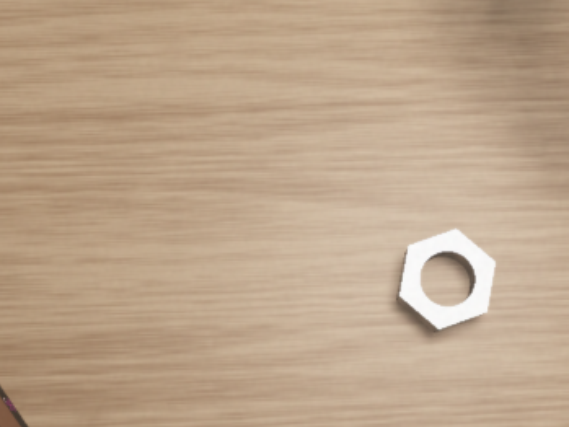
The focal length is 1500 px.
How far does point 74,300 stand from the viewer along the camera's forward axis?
668 mm

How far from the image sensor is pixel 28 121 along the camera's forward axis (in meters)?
0.68

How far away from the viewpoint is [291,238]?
0.67 meters

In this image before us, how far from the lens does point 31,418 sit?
25.96 inches

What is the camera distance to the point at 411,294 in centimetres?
64.8
